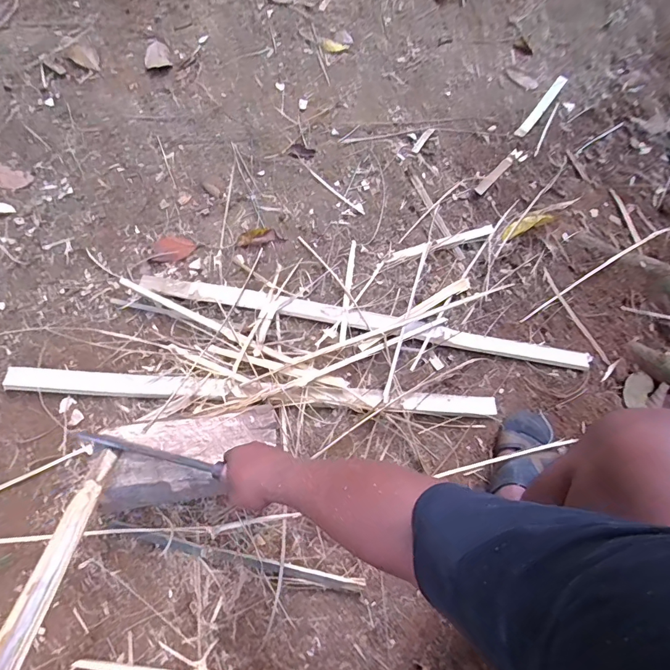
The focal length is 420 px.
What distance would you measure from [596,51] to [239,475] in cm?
155.2

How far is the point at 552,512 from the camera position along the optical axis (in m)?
0.278

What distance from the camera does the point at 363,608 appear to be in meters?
0.676

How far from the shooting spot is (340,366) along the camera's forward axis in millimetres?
812

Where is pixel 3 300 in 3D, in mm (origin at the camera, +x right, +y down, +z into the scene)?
(-652, -67, 829)

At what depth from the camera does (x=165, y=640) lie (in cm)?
64.0

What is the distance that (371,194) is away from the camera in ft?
3.192

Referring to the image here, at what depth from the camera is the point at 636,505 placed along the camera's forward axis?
0.330 m

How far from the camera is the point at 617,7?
1.306 m

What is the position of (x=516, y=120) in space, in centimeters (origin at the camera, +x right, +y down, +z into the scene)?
(48.9, -58.0, 114.0)

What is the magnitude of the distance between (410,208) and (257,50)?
0.623 meters

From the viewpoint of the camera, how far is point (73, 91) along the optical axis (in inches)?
40.95

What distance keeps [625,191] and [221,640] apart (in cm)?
136.5

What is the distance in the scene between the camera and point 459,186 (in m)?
1.039

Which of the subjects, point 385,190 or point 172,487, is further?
point 385,190

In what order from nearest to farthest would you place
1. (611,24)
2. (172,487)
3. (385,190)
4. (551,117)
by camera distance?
(172,487) < (385,190) < (551,117) < (611,24)

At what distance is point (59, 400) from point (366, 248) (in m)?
0.668

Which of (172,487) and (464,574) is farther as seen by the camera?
(172,487)

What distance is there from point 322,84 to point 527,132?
1.853ft

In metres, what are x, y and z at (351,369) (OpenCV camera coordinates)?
(0.033, 0.066, 0.819)

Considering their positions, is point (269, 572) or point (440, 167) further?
point (440, 167)

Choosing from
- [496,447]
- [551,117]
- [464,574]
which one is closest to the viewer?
[464,574]

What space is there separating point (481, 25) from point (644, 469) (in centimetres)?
139.1
